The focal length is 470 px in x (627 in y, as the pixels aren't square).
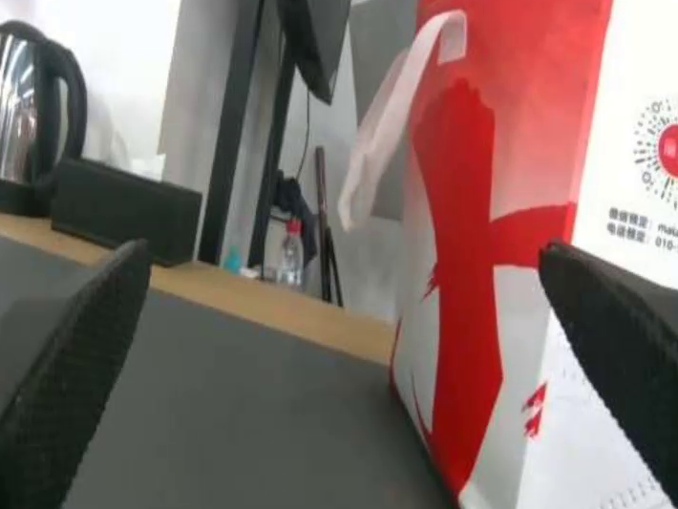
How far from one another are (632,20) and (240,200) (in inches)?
41.41

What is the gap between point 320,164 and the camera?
257.5 cm

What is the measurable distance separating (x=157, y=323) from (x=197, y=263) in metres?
0.382

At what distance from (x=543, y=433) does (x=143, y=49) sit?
2.689ft

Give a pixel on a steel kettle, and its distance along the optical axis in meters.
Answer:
(12, 124), 0.727 meters

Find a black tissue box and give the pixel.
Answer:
(123, 206)

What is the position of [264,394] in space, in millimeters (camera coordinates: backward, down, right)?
(-431, 99, -72)

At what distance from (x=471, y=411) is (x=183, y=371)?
0.251 m

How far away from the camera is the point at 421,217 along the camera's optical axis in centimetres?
40.5

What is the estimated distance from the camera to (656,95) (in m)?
0.289

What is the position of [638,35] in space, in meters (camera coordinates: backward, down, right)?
(-0.287, -0.098, 0.177)

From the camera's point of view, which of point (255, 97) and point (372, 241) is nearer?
point (255, 97)

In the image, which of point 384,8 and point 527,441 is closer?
point 527,441

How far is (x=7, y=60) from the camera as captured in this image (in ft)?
2.354

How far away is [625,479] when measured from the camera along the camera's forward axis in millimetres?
303

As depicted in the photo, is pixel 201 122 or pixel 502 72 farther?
pixel 201 122

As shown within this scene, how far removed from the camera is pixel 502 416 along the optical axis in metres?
0.318

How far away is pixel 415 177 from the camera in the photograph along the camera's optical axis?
0.413 metres

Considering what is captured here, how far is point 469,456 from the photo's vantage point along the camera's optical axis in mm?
340
